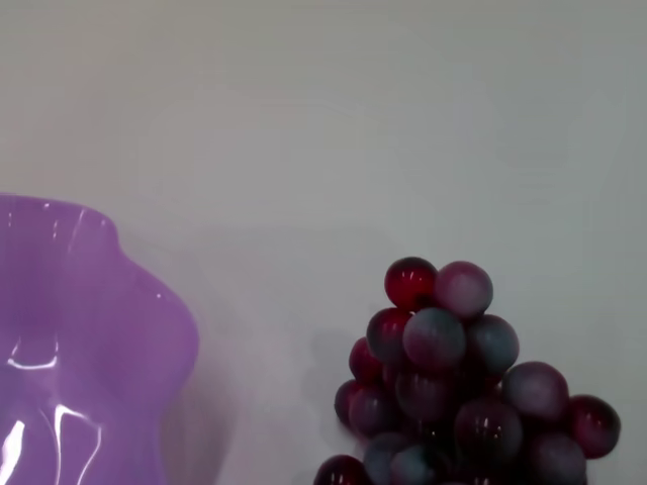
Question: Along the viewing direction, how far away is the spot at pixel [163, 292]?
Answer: around 22.6 centimeters

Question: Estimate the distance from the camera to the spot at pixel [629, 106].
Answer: around 35.6 centimeters

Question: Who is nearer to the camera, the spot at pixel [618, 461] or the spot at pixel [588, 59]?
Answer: the spot at pixel [618, 461]

